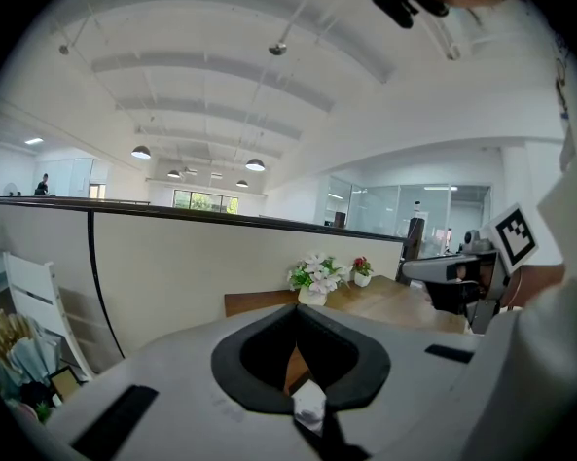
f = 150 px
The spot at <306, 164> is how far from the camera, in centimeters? ~354.2 cm.
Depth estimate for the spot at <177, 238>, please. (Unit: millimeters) ~396 mm.
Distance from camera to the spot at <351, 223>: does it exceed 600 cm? No.
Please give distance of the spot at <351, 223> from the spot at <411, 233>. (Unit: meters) ~2.661 m.
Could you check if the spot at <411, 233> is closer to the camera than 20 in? No.
